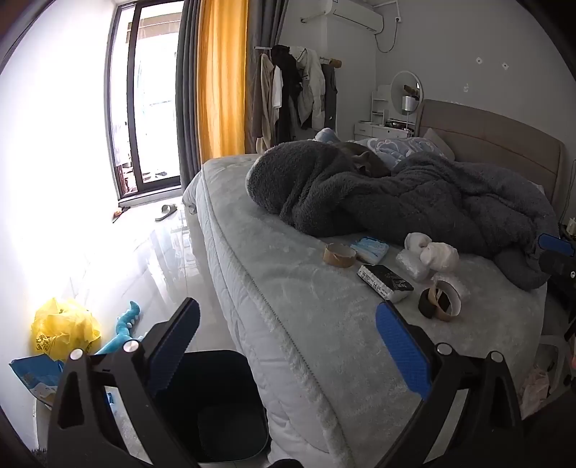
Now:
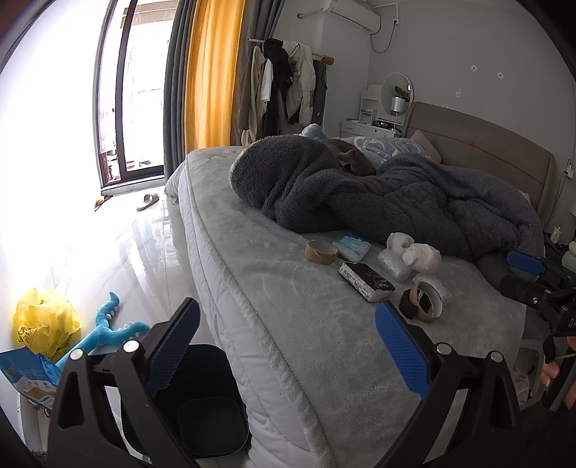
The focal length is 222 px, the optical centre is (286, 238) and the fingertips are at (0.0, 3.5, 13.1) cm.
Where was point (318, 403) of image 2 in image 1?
[337, 404]
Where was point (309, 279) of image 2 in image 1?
[328, 282]
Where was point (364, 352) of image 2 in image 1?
[383, 352]
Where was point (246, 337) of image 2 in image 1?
[267, 341]
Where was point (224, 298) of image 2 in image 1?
[245, 304]
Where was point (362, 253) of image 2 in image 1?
[380, 255]
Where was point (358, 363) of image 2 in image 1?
[377, 363]
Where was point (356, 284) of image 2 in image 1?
[375, 285]
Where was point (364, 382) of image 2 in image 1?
[383, 382]
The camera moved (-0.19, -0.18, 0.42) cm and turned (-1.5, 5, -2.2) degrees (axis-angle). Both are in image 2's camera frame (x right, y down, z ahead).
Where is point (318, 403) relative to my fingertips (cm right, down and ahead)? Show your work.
In image 1: (337, 404)
Lens distortion: too large to triangulate
Estimated depth ≈ 16.2 cm
Right of the camera ≈ 2.9 cm
Down from the camera ≈ 15.2 cm
From the fingertips = (right, down, depth) - fingertips = (2.9, 15.2, 16.2) - (0.0, 3.5, 13.1) = (2.9, 11.7, 3.1) cm
Between the fingers? no
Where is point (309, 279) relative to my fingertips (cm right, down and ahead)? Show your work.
In image 1: (328, 282)
Lens distortion: small
Corrected for the turn = (328, 282) rotated by (1.5, -5, 2.2) degrees = (306, 277)
Disparity in x = 306 - 309 = -3 px, too small to triangulate
Estimated depth ≈ 30.5 cm
Right of the camera = (x - centre x) * depth / focal length = (309 - 286) * 30.5 / 222 = 3.2 cm
Down from the camera = (y - centre y) * depth / focal length = (279 - 238) * 30.5 / 222 = 5.6 cm
From the fingertips = (right, down, depth) - fingertips = (3.2, 5.6, 30.5) - (0.0, 3.5, 13.1) = (3.2, 2.1, 17.4) cm
Between the fingers? no
